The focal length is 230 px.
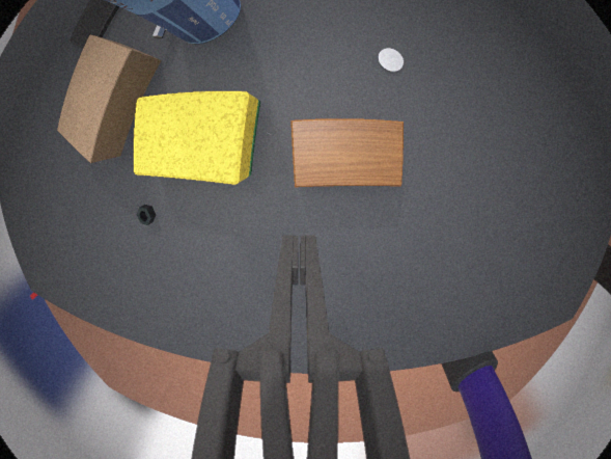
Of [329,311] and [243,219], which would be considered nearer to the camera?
[243,219]

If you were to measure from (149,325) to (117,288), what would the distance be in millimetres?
67

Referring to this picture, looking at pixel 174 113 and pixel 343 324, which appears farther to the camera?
pixel 343 324

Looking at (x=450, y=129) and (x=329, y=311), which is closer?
(x=450, y=129)

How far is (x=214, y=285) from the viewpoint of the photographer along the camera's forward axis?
0.199m

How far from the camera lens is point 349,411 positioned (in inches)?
78.63

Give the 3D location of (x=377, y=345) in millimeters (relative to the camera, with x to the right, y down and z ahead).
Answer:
(80, 129, 222)

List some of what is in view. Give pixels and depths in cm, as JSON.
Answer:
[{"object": "coin", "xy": [390, 59], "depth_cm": 11.9}, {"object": "nut", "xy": [143, 215], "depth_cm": 17.2}, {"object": "sponge", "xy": [196, 135], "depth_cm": 11.9}, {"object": "block", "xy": [346, 152], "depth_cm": 12.9}, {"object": "box", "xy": [107, 100], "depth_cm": 10.0}]

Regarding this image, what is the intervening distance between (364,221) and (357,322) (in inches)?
4.17

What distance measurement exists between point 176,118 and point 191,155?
0.027m

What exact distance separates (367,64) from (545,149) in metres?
0.200

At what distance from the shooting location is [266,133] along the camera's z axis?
147mm

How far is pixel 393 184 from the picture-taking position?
0.135m

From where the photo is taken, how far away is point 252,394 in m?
1.895

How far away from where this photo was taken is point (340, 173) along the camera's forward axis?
0.441ft

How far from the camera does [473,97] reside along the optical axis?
12.2cm

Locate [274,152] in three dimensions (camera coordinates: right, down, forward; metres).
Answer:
(-0.022, -0.054, 0.152)

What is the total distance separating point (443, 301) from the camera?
0.196m
